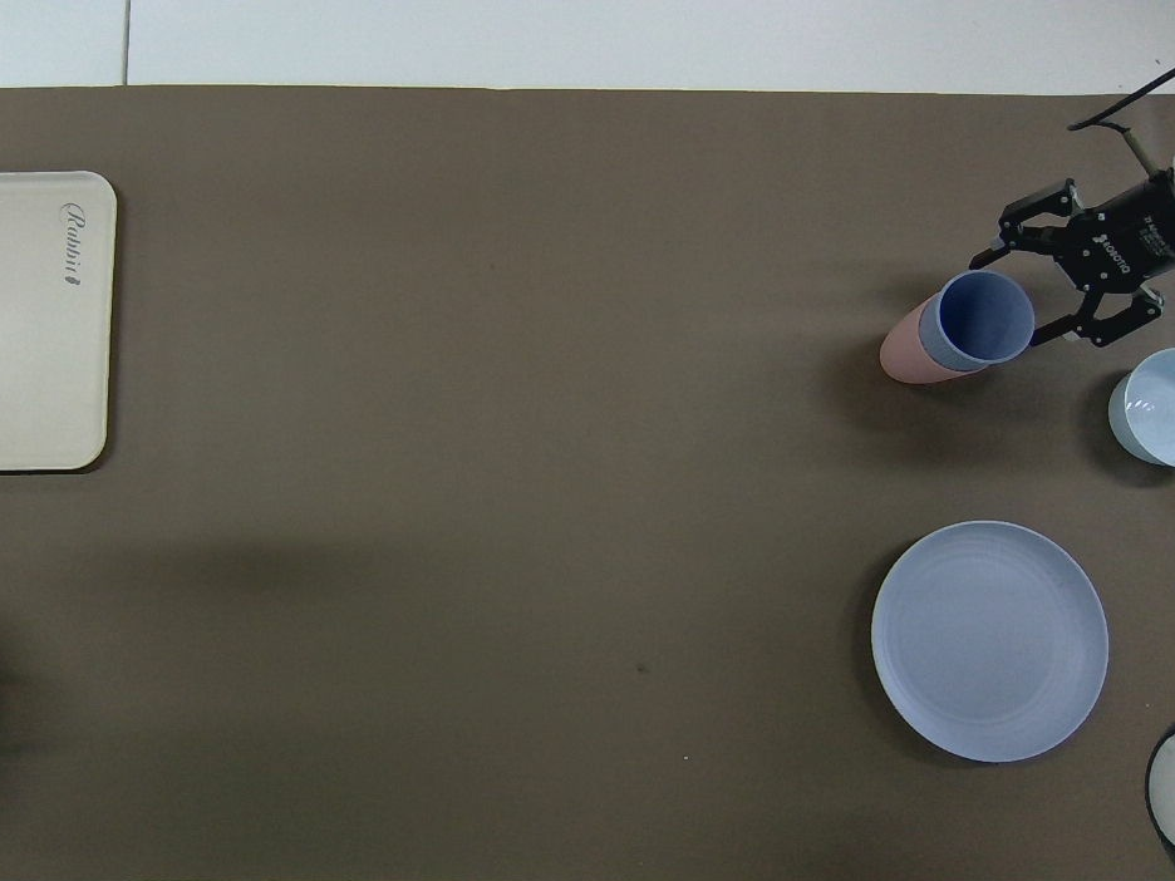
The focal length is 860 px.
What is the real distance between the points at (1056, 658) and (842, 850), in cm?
27.7
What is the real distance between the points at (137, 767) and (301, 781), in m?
0.157
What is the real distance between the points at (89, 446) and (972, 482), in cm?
87.2
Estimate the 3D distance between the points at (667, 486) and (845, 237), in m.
0.319
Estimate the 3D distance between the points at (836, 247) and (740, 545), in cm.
32.3
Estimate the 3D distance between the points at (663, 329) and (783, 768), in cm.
44.4
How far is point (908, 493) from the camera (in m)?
0.850
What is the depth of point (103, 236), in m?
0.874
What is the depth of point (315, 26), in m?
0.912
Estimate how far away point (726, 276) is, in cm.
88.0
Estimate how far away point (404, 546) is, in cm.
84.8
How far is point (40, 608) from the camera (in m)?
0.838
